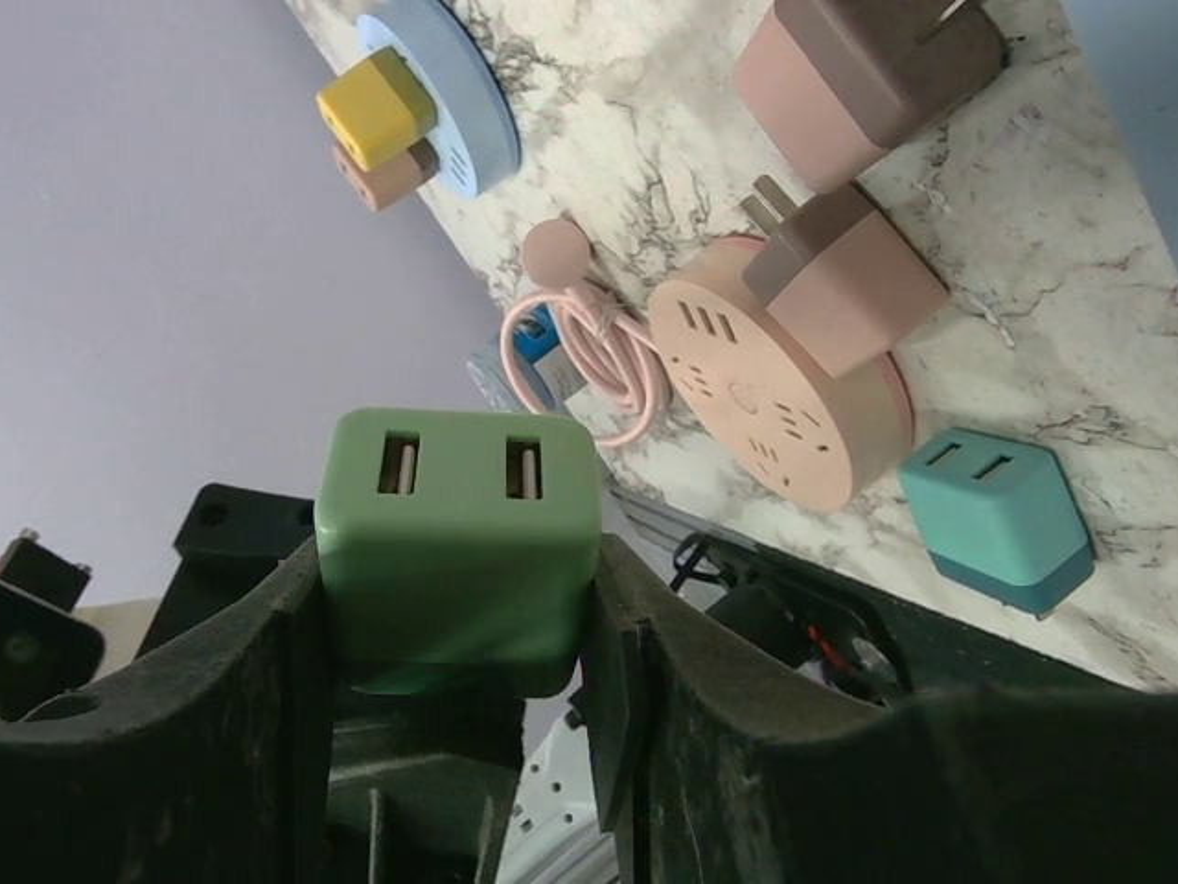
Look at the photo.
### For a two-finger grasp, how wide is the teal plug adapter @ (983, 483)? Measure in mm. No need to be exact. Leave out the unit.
45

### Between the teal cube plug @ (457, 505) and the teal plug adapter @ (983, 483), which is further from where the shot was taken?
teal plug adapter

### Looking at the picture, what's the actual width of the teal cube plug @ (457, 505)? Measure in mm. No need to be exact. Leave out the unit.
38

